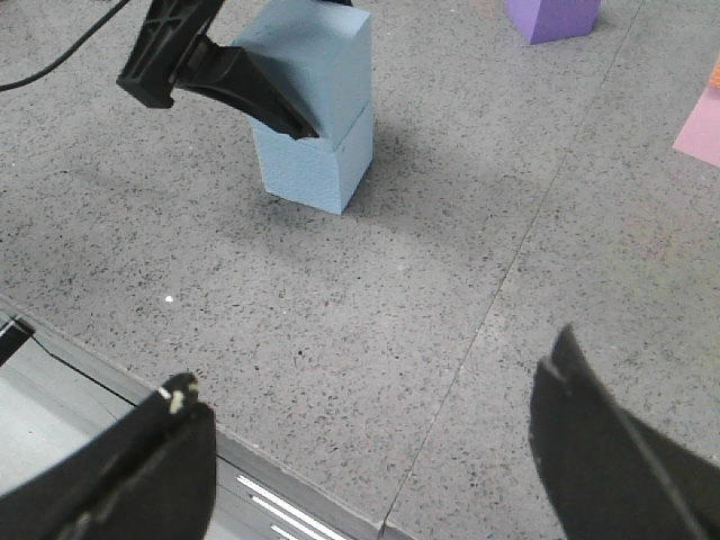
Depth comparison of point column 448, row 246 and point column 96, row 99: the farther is point column 96, row 99.
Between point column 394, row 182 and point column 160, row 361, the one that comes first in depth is point column 160, row 361.
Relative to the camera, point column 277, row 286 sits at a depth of 0.35 m.
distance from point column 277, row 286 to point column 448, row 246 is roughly 0.12 m
